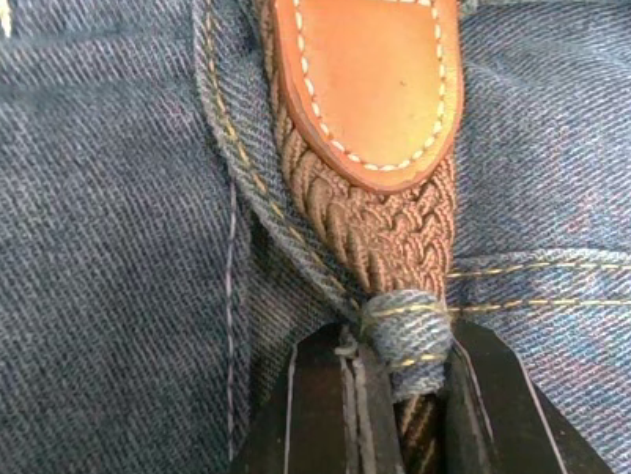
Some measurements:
> Can you tell if pixel column 96, row 196 is closer to the camera than pixel column 463, row 435? (yes/no)
No
> Please tell me the depth of pixel column 151, row 202 as seen from the camera. Measure in millimeters.
93 millimeters
> whether pixel column 51, row 375 is farther from the viewer than pixel column 576, row 22
(yes/no)
No
